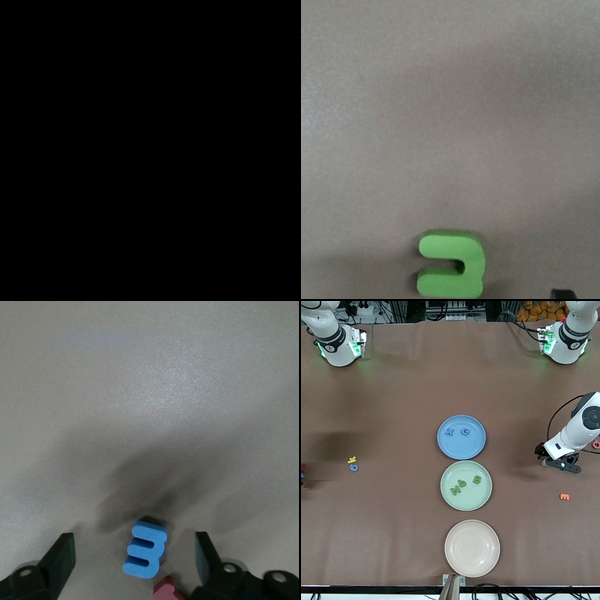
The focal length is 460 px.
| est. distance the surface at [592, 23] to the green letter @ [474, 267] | 10.0 cm |
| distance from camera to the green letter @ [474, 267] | 16.8 cm |
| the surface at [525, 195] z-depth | 17.3 cm |
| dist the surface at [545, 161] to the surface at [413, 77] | 5.8 cm |
